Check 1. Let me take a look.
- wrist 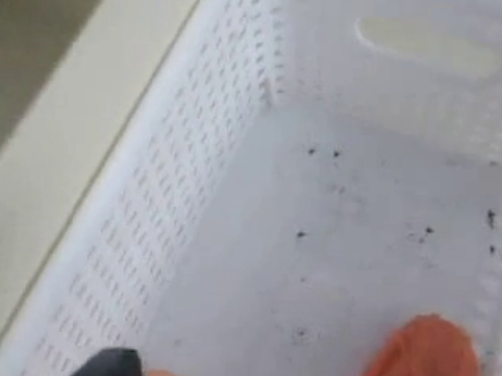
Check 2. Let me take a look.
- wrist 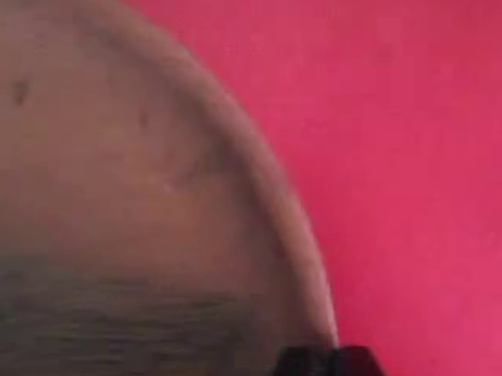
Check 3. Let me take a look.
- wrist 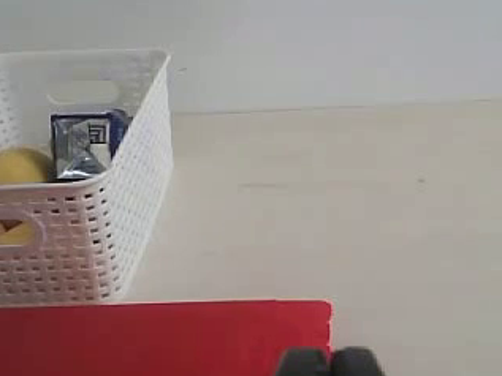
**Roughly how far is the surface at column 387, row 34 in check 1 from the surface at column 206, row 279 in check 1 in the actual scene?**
The distance is about 0.117 m.

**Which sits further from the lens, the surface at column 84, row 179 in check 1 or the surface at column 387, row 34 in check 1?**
The farther one is the surface at column 387, row 34 in check 1.

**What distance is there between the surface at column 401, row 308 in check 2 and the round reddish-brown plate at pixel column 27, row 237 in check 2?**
0.063 m

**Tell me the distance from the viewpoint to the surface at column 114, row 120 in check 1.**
It's roughly 0.226 m from the lens.

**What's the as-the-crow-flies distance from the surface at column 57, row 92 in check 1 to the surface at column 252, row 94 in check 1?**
Around 0.151 m.

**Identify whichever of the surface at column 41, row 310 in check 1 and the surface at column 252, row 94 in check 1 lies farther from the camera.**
Looks like the surface at column 252, row 94 in check 1.

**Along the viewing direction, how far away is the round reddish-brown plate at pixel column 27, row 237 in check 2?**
Its depth is about 0.132 m.

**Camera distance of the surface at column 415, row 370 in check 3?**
That's 0.394 m.

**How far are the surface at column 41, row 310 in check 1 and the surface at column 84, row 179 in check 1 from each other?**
0.037 m or so.

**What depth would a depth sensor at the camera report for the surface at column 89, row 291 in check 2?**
About 0.131 m from the camera.

